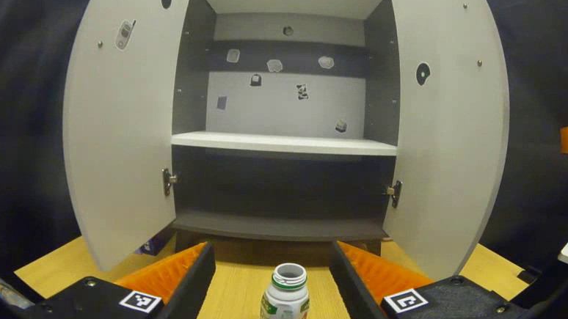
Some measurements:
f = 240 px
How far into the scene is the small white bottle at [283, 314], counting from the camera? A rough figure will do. 240mm
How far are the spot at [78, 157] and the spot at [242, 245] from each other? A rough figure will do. 498mm
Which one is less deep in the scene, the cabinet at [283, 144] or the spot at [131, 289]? the spot at [131, 289]
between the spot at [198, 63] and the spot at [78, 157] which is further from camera the spot at [198, 63]
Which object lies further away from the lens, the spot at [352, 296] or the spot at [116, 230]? the spot at [116, 230]
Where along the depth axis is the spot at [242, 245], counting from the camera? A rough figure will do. 599mm
